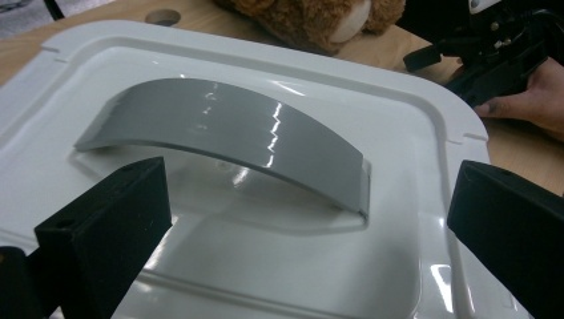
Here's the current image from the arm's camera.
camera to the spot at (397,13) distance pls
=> 38.9 centimetres
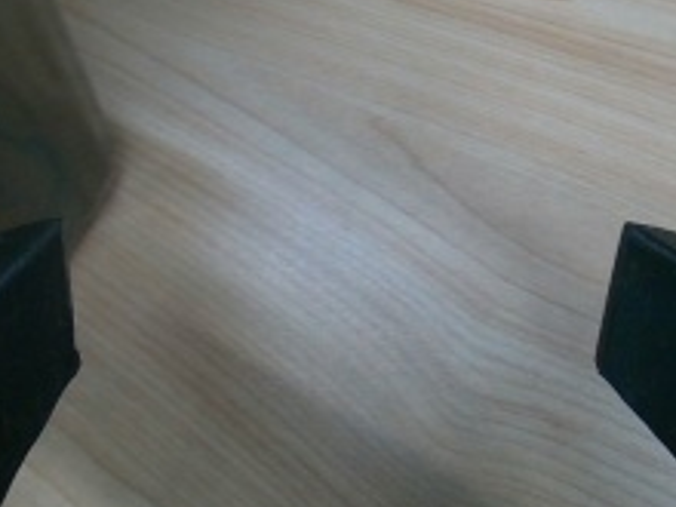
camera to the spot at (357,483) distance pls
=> 12.8 centimetres
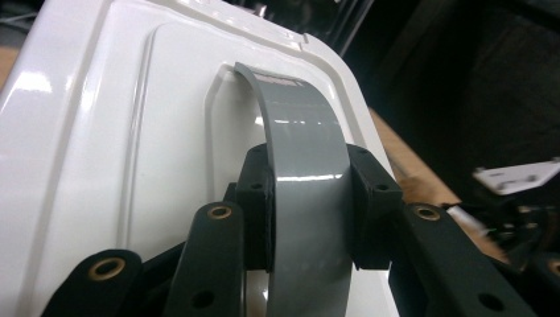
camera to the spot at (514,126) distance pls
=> 109.5 centimetres
